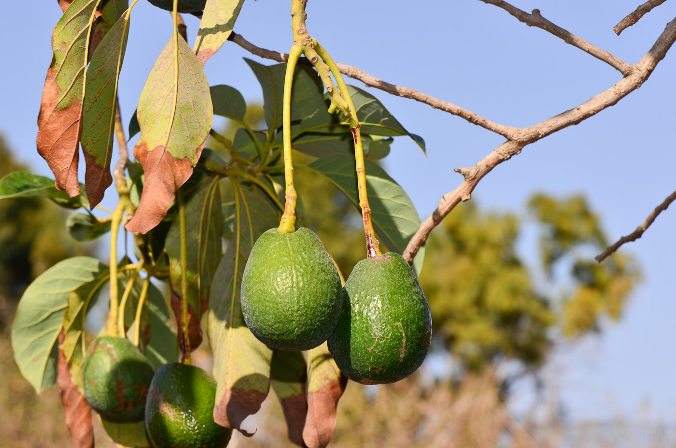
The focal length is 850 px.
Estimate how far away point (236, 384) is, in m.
0.720
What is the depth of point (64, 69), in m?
0.678
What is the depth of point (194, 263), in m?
0.868
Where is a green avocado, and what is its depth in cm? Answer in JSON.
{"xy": [381, 323], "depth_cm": 59.4}
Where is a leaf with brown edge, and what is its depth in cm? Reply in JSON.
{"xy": [230, 321], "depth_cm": 78.6}
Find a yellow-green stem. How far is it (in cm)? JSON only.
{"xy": [287, 141], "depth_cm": 58.5}
